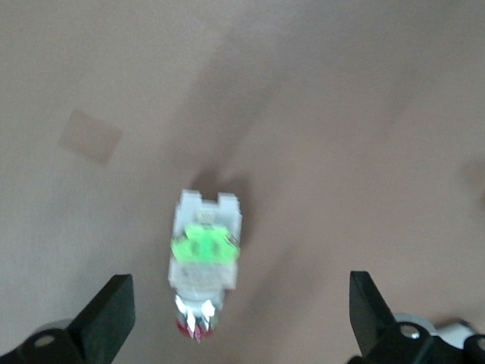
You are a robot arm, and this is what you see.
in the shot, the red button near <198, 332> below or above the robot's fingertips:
below
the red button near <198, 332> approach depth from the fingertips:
3.9 cm
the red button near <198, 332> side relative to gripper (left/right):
left
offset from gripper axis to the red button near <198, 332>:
left by 2.9 cm; down by 5.0 cm
